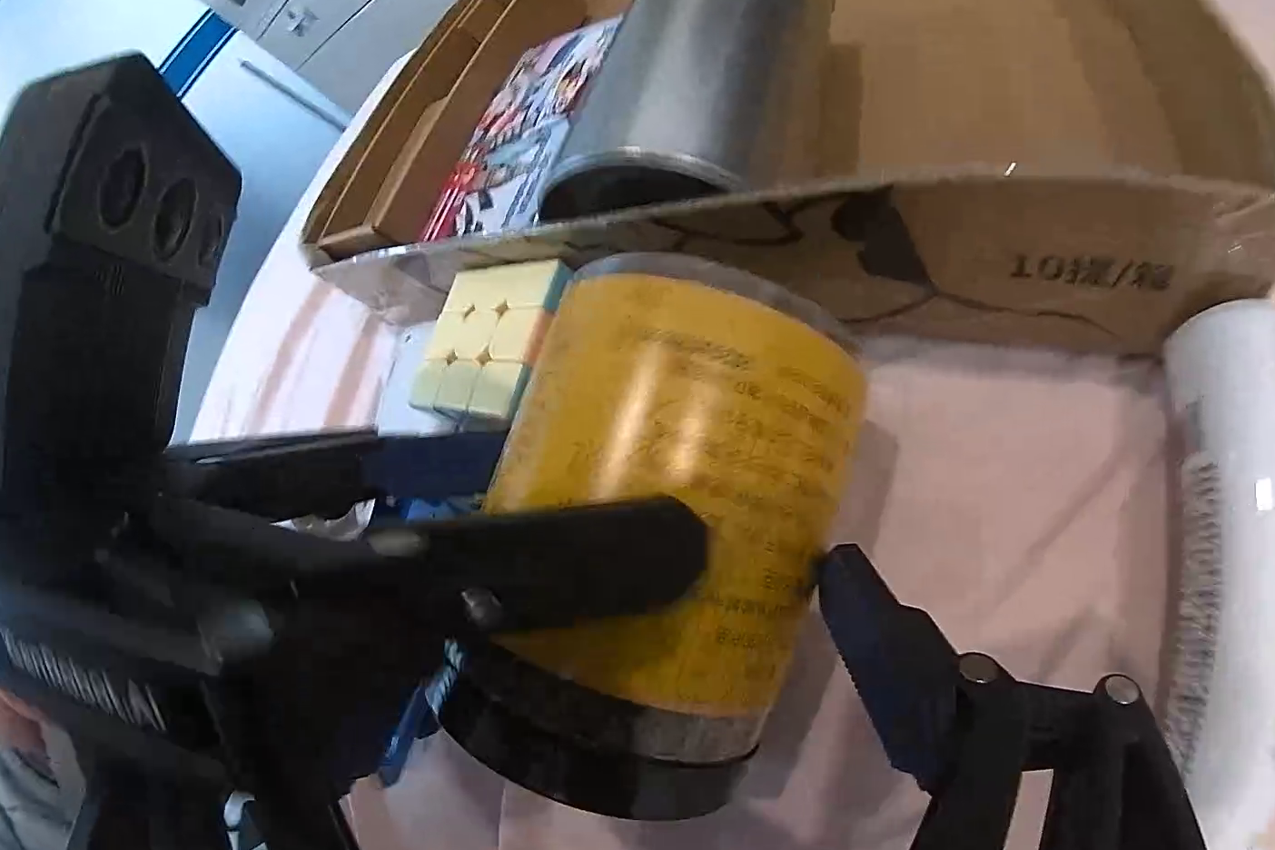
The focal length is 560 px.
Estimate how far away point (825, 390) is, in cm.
11.0
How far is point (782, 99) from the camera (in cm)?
16.1
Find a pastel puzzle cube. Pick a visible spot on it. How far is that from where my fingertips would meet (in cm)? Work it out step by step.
Where the fingertips would meet: at (639, 547), depth ≈ 12.9 cm
Pastel puzzle cube: at (483, 347), depth ≈ 18.7 cm
Ahead = object depth - fingertip depth = 18.7 - 12.9 = 5.8 cm
Right of the fingertips ≈ -5.3 cm
Down from the fingertips ≈ -5.2 cm
Total distance = √(ahead² + right² + down²) = √(5.8² + (-5.3)² + (-5.2)²) = 9.4 cm
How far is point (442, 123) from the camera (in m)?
0.303
